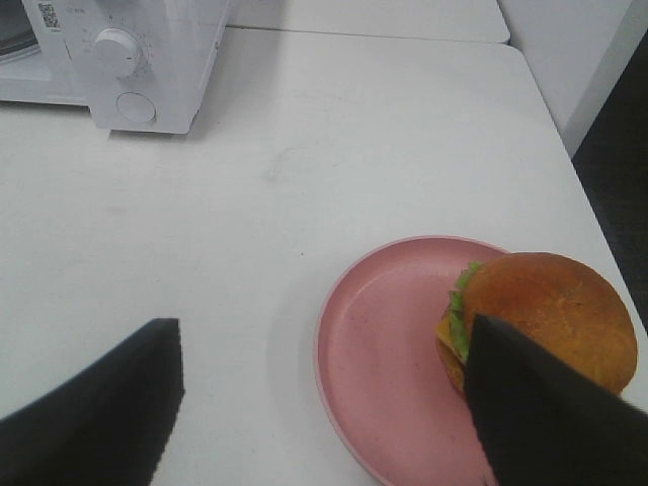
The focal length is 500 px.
From fingertips to the white microwave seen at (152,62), what's the distance? I need it in centimetres. Leave out the unit.

40.4

In this image, how far are the gripper's fingertips from the dial? I need it in centimetres. Leave out the unit.

39.2

Sideways distance, fingertips to the round pink plate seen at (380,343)? I need it in centimetres. Leave out the unit. Count right as positive.

+4.6

Need to know: does aligning with the burger require a leftward move of the jaws? True or false?

false

Forward gap along the gripper's pointing direction between gripper tips and the round button? I need it in centimetres. Leave out the unit.

39.8

gripper to the round button: go left or go right?

left

